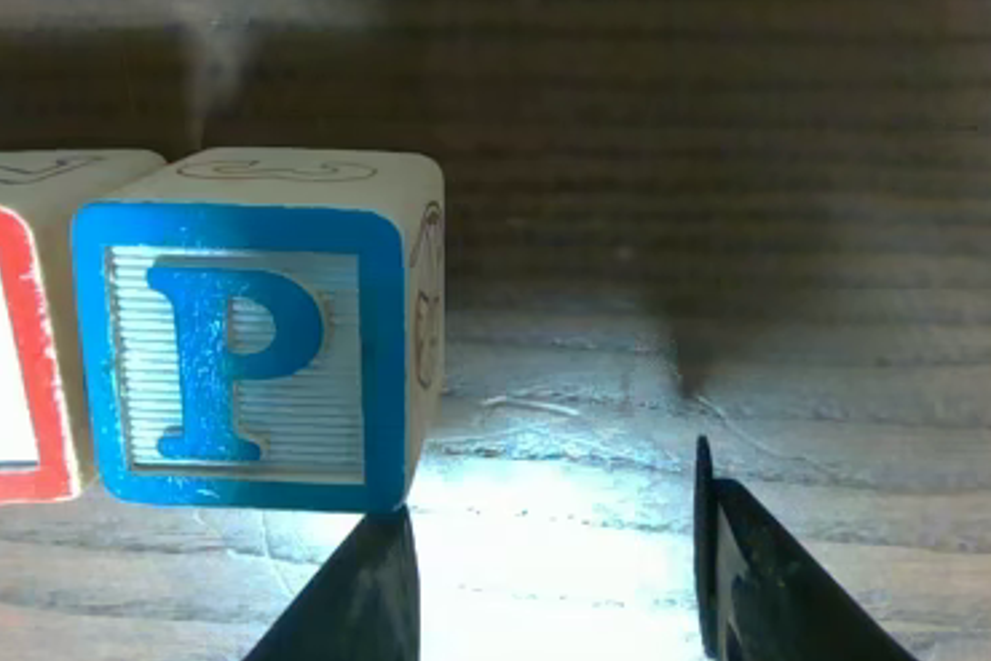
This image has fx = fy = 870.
**Question:** Relative to the hand, does the cube seen at (261,255) fall on the left or right?
**Answer:** left

**Question:** Looking at this photo, what's the depth of the cube seen at (261,255)?
**Answer:** roughly 0.076 m

**Question:** The cube seen at (261,255) relative to the end effector axis, up/down, as seen from the wrist camera?
**Answer:** 0.039 m up

